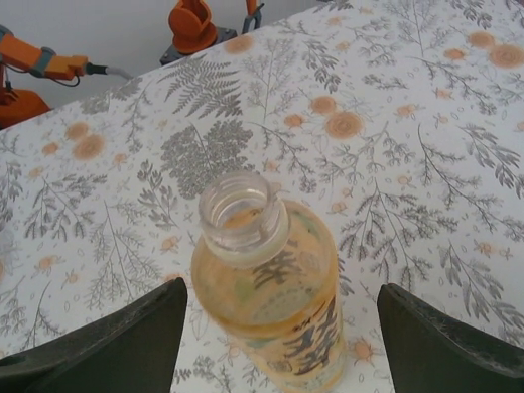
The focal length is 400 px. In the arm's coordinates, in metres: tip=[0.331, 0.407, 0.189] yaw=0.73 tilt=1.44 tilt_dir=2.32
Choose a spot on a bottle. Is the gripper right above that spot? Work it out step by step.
Bottle: at (269, 292)
Spot straight below the gripper: (281, 291)
Gap right in the picture ≈ -0.004 m
Gap up in the picture ≈ -0.002 m
Picture right, in the arm's axes = (cos(yaw), sin(yaw)) = (cos(0.73), sin(0.73)) = (0.745, 0.667)
Picture up, in the arm's axes = (-sin(yaw), cos(yaw)) = (-0.667, 0.745)
Move = gap right · picture right + gap up · picture up = -0.004 · (0.745, 0.667) + (-0.002) · (-0.667, 0.745) = (-0.002, -0.004) m
Target = tip + move = (0.331, 0.407) + (-0.002, -0.004) = (0.329, 0.403) m
Distance to move = √((-0.002)² + (-0.004)²) = 0.004 m
Lined up (within 0.02 m)? 0.004 < 0.02, so yes
